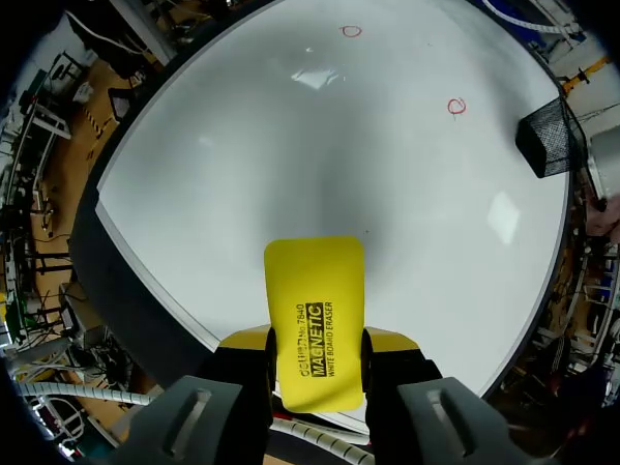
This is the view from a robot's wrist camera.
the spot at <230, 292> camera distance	17.6 centimeters
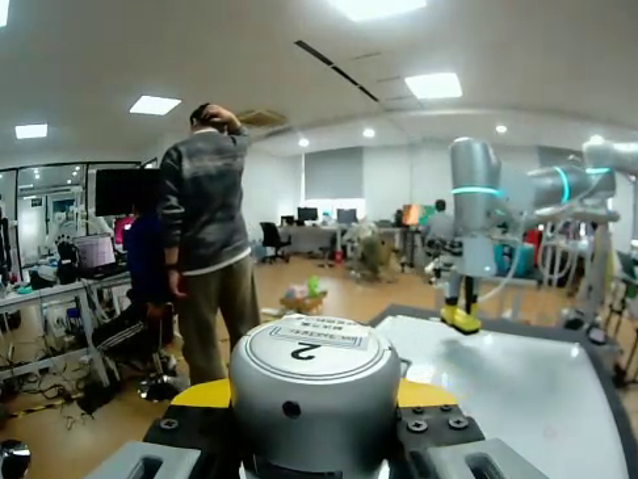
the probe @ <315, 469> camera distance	5.8 centimeters
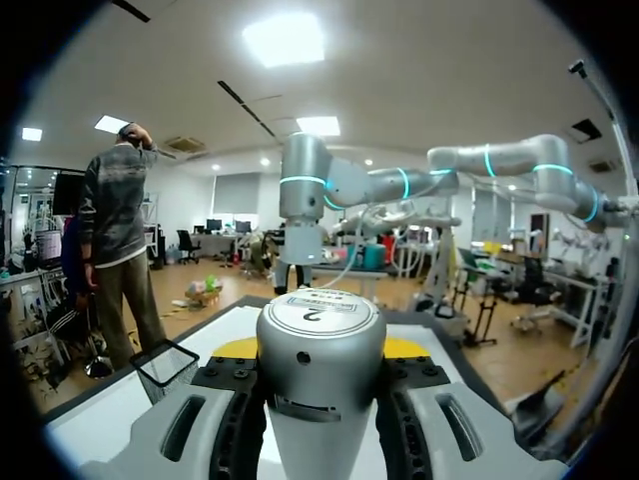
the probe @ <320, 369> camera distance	6.3 centimeters
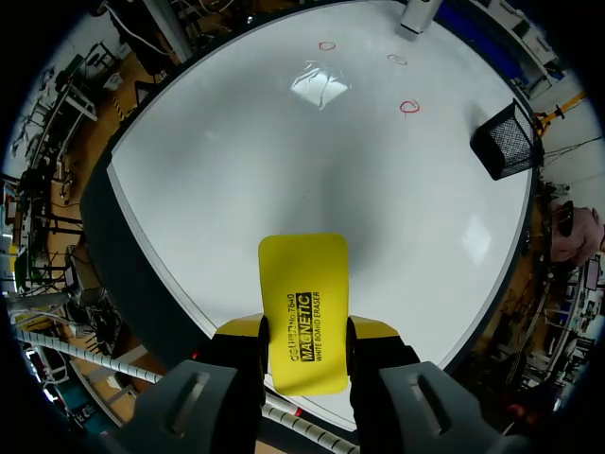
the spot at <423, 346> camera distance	17.5 centimeters
